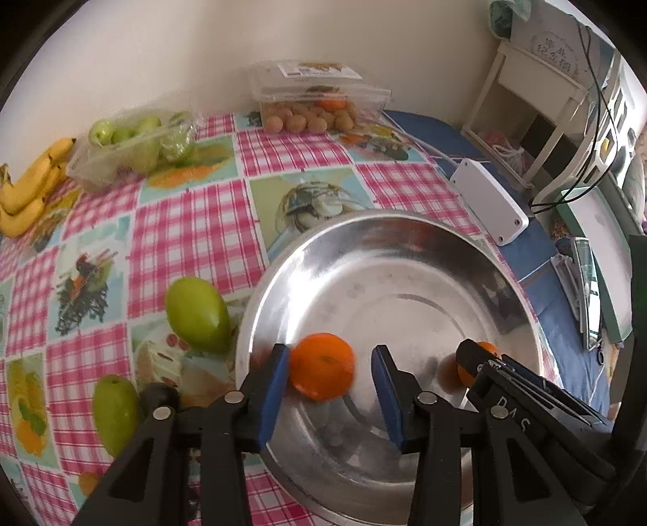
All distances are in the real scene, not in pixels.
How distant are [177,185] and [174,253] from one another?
0.300 feet

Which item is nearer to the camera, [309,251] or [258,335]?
[258,335]

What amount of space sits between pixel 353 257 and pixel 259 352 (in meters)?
0.104

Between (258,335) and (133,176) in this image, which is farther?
(133,176)

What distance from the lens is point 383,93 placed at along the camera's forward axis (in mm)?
244

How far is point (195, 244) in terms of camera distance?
0.187 metres

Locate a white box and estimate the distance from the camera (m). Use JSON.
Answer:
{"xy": [489, 200], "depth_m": 0.244}

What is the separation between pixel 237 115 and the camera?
0.305 metres

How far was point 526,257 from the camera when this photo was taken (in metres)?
0.254

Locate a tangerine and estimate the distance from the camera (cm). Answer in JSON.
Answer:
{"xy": [322, 365], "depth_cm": 12.7}

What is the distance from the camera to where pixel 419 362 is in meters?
0.171

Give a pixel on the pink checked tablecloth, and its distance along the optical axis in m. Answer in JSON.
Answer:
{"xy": [194, 226], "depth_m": 0.196}

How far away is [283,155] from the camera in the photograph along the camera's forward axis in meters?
0.253

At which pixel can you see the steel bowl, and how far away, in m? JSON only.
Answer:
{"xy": [404, 251], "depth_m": 0.205}

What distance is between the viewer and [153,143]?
0.190 m

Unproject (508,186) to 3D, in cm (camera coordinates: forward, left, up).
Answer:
(34.3, -33.2, 18.1)

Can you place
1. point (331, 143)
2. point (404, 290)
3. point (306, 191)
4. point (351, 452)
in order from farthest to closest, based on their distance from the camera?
point (331, 143) → point (306, 191) → point (404, 290) → point (351, 452)

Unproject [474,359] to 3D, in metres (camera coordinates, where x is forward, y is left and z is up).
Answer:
(0.139, -0.097, -0.050)

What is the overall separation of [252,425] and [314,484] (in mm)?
80

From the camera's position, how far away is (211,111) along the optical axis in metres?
0.293

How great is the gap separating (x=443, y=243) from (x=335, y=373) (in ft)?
0.484
